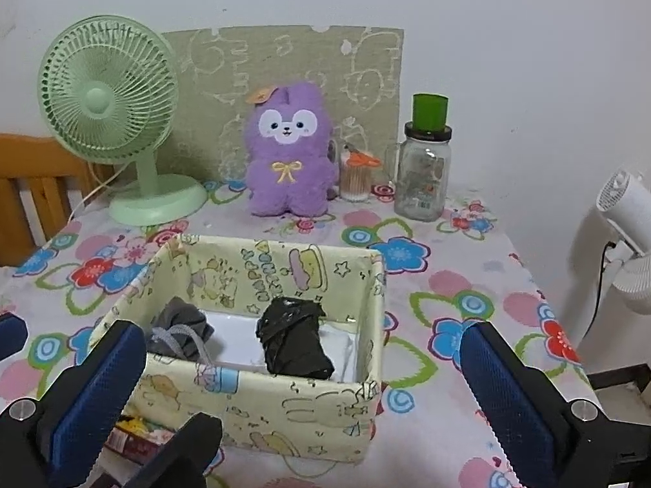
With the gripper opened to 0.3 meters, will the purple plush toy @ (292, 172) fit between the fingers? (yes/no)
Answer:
Yes
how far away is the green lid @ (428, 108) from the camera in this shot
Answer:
Estimated at 0.525 meters.
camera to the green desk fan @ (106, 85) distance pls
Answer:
0.445 meters.
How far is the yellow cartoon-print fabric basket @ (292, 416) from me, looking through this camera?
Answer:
The camera is 0.224 meters from the yellow cartoon-print fabric basket @ (292, 416).
